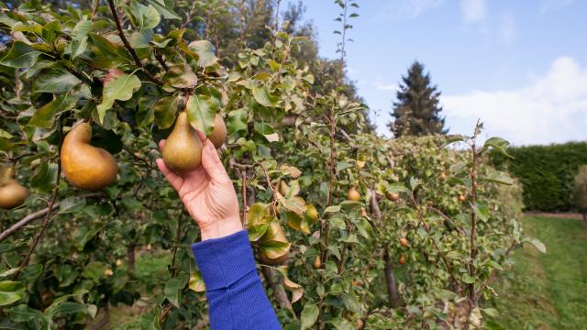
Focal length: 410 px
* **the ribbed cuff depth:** 63.7 centimetres
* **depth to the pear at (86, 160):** 63.5 centimetres
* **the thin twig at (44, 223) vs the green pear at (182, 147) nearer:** The green pear
